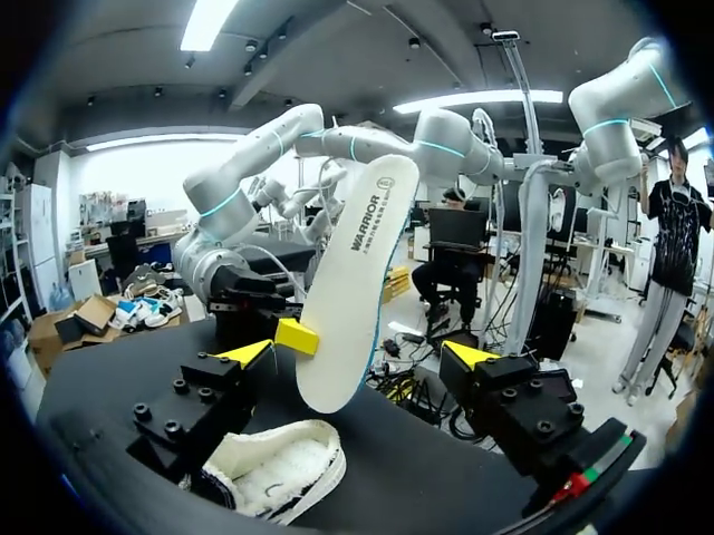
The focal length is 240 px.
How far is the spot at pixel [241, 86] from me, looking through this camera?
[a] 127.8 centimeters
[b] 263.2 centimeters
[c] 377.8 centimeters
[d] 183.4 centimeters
[b]

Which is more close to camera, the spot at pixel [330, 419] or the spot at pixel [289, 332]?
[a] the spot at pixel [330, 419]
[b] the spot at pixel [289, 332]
[b]

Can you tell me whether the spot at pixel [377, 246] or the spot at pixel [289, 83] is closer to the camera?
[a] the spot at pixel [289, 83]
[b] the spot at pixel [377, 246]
[b]

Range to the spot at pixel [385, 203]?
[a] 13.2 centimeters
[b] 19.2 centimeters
[b]

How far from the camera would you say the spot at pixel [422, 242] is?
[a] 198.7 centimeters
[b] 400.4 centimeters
[b]

